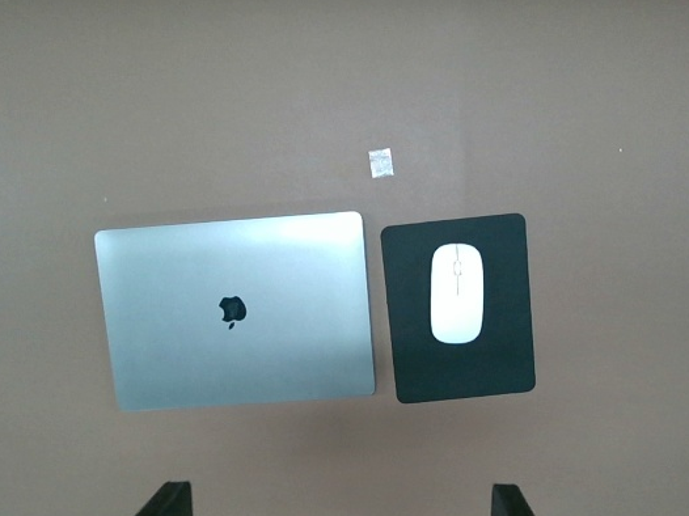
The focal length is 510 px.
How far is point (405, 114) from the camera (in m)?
0.555
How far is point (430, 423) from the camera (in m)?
0.602
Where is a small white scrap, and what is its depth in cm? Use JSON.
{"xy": [380, 157], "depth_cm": 56.2}
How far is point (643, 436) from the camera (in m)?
0.601
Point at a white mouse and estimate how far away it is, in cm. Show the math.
Location: (456, 312)
Edges: (457, 244), (457, 343)
Apparent size = 343 - 244 = 99 px
Physical size ≈ 11.4 cm
Depth = focal length · physical size / apparent size = 510 · 11.4 / 99 = 58.7 cm
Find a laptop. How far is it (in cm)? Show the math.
Location: (229, 312)
Edges: (106, 322), (367, 303)
Apparent size = √((367 - 106)² + (322 - 303)²) = 262 px
Physical size ≈ 30.2 cm
Depth = focal length · physical size / apparent size = 510 · 30.2 / 262 = 58.8 cm
